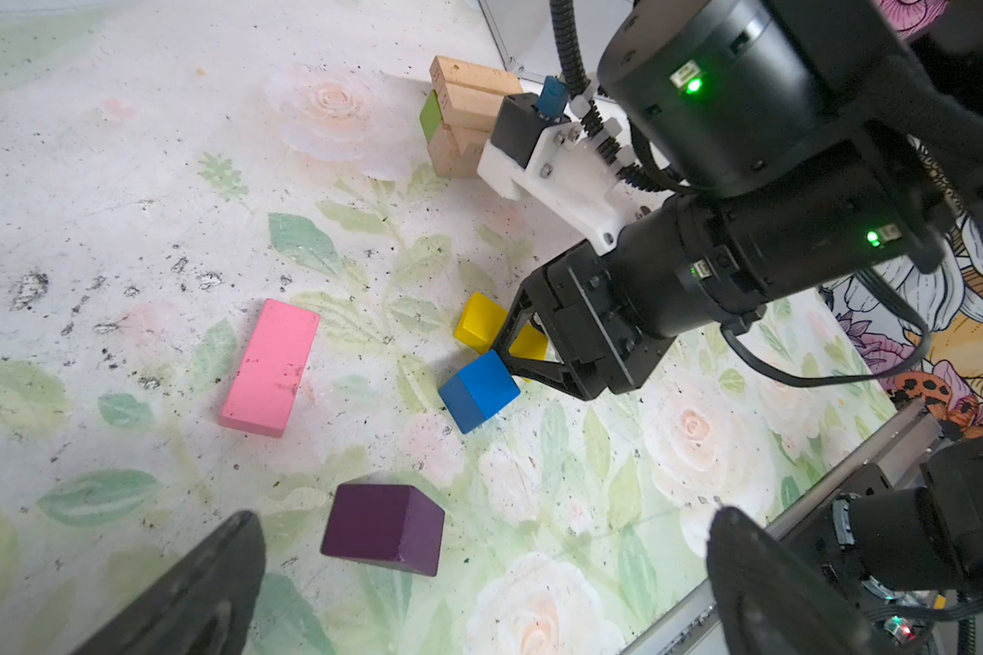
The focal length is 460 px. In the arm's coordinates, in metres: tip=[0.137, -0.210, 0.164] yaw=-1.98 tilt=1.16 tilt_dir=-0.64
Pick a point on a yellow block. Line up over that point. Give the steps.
Yellow block: at (479, 321)
Going straight down, the gripper lands at: (322, 596)
Error right in the picture: about 0.067 m
Error up in the picture: about 0.140 m
Picture right, in the arm's axes = (cos(yaw), sin(yaw)) = (cos(-1.98), sin(-1.98)) = (-0.398, -0.917)
Picture up, in the arm's axes = (-sin(yaw), cos(yaw)) = (0.917, -0.398)
Move = error right * picture right + error up * picture up = 0.067 * (-0.398, -0.917) + 0.140 * (0.917, -0.398) = (0.102, -0.117) m
Target = tip + move = (0.137, -0.210) + (0.102, -0.117) = (0.239, -0.327) m
Length of the move = sqrt(0.102^2 + (-0.117)^2) = 0.155 m
Lined up to begin with (within 0.02 m)? 0.155 >= 0.02, so no
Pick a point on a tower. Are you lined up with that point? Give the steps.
Tower: at (466, 109)
Going straight down, the gripper lands at: (322, 596)
Error right in the picture: about 0.031 m
Error up in the picture: about 0.270 m
Picture right, in the arm's axes = (cos(yaw), sin(yaw)) = (cos(-1.98), sin(-1.98)) = (-0.398, -0.917)
Picture up, in the arm's axes = (-sin(yaw), cos(yaw)) = (0.917, -0.398)
Move = error right * picture right + error up * picture up = 0.031 * (-0.398, -0.917) + 0.270 * (0.917, -0.398) = (0.235, -0.136) m
Target = tip + move = (0.137, -0.210) + (0.235, -0.136) = (0.372, -0.346) m
Length of the move = sqrt(0.235^2 + (-0.136)^2) = 0.272 m
Lined up (within 0.02 m)? 0.272 >= 0.02, so no
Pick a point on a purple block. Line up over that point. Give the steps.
Purple block: at (381, 534)
Going straight down, the gripper lands at: (322, 596)
Error right in the picture: about 0.016 m
Error up in the picture: about 0.020 m
Picture right, in the arm's axes = (cos(yaw), sin(yaw)) = (cos(-1.98), sin(-1.98)) = (-0.398, -0.917)
Picture up, in the arm's axes = (-sin(yaw), cos(yaw)) = (0.917, -0.398)
Move = error right * picture right + error up * picture up = 0.016 * (-0.398, -0.917) + 0.020 * (0.917, -0.398) = (0.012, -0.023) m
Target = tip + move = (0.137, -0.210) + (0.012, -0.023) = (0.149, -0.233) m
Length of the move = sqrt(0.012^2 + (-0.023)^2) = 0.026 m
Lined up to begin with (within 0.02 m)? 0.026 >= 0.02, so no
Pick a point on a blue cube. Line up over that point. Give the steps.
Blue cube: at (477, 389)
Going straight down, the gripper lands at: (322, 596)
Error right in the picture: about 0.059 m
Error up in the picture: about 0.090 m
Picture right, in the arm's axes = (cos(yaw), sin(yaw)) = (cos(-1.98), sin(-1.98)) = (-0.398, -0.917)
Picture up, in the arm's axes = (-sin(yaw), cos(yaw)) = (0.917, -0.398)
Move = error right * picture right + error up * picture up = 0.059 * (-0.398, -0.917) + 0.090 * (0.917, -0.398) = (0.059, -0.090) m
Target = tip + move = (0.137, -0.210) + (0.059, -0.090) = (0.196, -0.300) m
Length of the move = sqrt(0.059^2 + (-0.090)^2) = 0.108 m
Lined up to begin with (within 0.02 m)? 0.108 >= 0.02, so no
